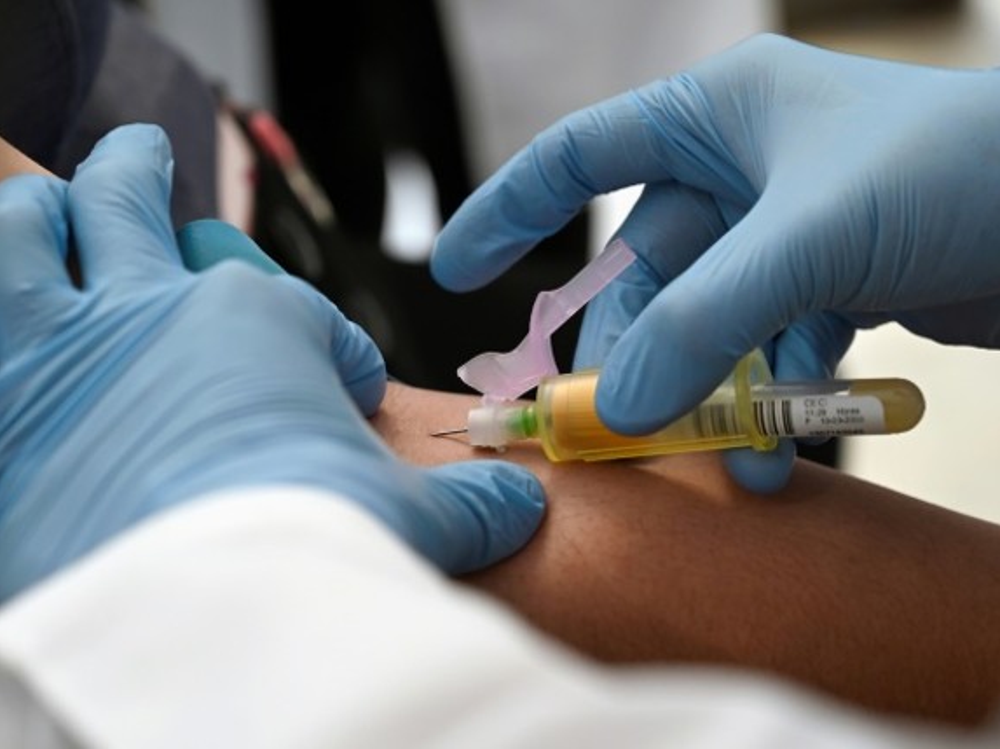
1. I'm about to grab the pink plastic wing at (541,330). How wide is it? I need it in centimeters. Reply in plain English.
The pink plastic wing at (541,330) is approximately 1.2 centimeters in width.
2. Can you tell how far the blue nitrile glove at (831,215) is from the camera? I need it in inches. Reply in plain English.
In this image, the depth of the blue nitrile glove at (831,215) is roughly 18.1 inches.
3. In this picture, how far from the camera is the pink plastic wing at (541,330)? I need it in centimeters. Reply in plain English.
In camera coordinates, the pink plastic wing at (541,330) has a depth of 48.5 centimeters.
